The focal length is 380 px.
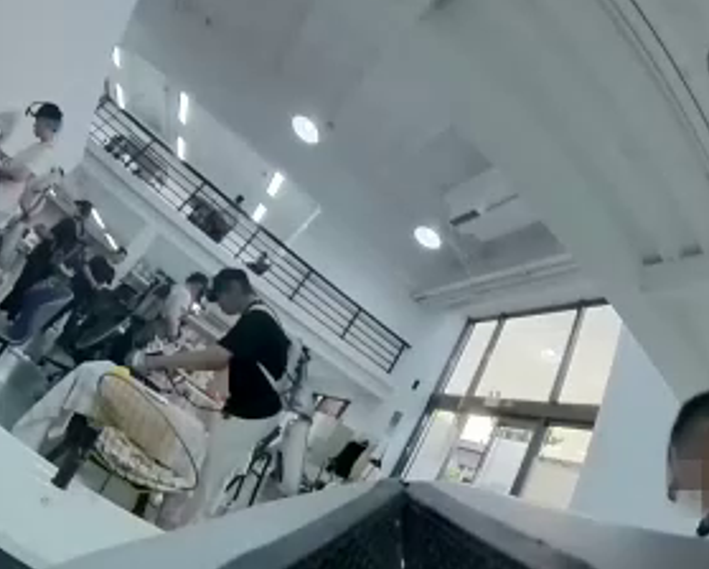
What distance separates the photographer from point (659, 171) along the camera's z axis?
1.402 m

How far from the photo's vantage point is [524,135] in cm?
156.3

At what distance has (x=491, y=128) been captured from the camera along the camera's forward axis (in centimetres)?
157.2

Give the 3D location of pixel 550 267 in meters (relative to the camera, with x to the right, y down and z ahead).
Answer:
(2.857, -0.256, 5.181)

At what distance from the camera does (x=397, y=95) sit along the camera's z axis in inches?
208.02

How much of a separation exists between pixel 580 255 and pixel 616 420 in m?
2.456

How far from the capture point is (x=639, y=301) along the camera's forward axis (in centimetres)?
181.5

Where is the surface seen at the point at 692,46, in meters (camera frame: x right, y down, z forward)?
(1.199, -0.886, 0.956)

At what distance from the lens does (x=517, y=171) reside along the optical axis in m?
1.655

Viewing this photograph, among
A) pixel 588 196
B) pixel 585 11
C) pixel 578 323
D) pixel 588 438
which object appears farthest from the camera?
pixel 578 323

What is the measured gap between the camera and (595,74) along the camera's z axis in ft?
4.179

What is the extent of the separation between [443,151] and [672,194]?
14.544 feet

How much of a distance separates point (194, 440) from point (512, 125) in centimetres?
193.0

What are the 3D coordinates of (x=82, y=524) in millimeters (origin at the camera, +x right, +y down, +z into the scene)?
(-605, 515, 670)

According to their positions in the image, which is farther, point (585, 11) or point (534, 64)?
point (534, 64)

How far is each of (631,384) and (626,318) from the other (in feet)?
6.502

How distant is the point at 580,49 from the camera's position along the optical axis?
123.1cm

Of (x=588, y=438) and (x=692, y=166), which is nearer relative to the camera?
(x=692, y=166)

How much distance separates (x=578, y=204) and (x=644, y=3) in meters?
0.959

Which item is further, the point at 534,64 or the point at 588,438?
the point at 588,438

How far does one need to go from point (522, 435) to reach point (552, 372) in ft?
3.171

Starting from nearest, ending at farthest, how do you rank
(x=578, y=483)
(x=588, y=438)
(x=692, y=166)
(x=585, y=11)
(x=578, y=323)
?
(x=585, y=11), (x=692, y=166), (x=578, y=483), (x=588, y=438), (x=578, y=323)

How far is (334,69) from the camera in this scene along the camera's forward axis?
552.0 cm
